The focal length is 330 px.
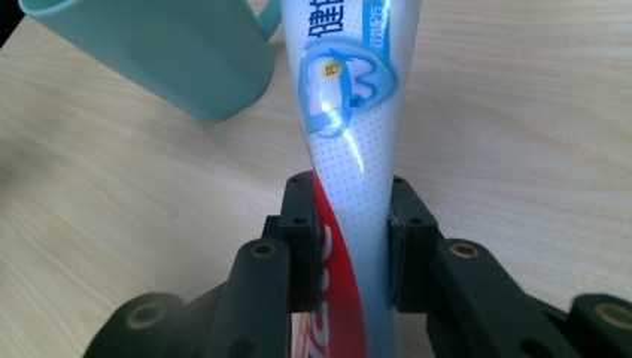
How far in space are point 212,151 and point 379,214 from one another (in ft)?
0.49

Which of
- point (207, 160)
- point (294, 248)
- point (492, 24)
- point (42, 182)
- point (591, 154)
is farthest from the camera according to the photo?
point (42, 182)

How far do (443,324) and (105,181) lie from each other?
247 millimetres

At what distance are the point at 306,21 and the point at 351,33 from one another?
0.040 ft

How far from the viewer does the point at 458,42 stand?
0.17 meters

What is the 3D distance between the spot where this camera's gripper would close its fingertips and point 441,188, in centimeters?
5.9

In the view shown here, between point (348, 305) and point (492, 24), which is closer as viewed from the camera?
point (348, 305)

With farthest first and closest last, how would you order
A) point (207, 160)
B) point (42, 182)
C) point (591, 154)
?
point (42, 182) → point (207, 160) → point (591, 154)

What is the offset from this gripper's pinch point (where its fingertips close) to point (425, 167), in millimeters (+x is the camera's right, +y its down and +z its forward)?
(43, -12, 40)

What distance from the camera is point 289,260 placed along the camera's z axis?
67mm

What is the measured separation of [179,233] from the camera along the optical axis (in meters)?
0.19

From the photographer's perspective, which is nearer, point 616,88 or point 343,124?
point 343,124

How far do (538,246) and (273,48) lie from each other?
186 mm

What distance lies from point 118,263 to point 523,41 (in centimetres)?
25.8

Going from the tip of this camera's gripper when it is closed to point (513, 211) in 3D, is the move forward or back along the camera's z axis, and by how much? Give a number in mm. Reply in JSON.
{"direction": "forward", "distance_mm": 20}

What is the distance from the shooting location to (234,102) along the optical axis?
0.20 meters

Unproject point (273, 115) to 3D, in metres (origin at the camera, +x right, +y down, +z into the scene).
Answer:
(-0.026, -0.038, 0.197)

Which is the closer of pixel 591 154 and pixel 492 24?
pixel 591 154

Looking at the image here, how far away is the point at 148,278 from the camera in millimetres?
188

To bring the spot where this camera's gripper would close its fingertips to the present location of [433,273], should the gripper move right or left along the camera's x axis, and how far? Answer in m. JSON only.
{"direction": "right", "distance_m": 0.018}

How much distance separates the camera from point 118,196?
0.732 feet

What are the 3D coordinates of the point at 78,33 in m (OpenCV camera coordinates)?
(-0.099, -0.061, 0.134)

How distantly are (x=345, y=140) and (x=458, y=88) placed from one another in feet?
0.37

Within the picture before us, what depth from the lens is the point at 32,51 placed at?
0.36 metres

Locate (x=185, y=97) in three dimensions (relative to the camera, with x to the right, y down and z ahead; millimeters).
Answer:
(-73, -46, 182)

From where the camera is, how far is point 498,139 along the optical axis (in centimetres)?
14.5

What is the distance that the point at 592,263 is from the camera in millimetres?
117
